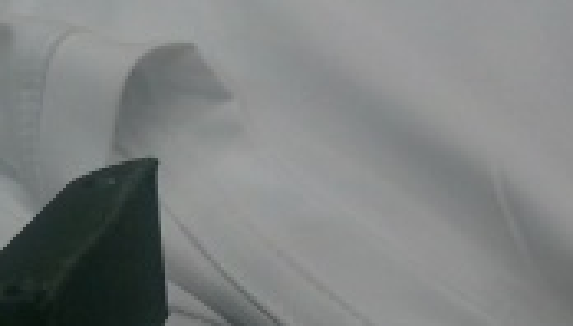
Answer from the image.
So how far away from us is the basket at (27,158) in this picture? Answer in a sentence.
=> This photo doesn't show any basket.
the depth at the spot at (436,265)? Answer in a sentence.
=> It's 121 mm away.
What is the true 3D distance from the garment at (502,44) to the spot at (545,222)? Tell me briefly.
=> Close to 43 mm.
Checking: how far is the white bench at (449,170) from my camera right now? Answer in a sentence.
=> I can't find the white bench in this picture.
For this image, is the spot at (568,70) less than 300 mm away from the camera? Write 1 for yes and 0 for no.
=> 1
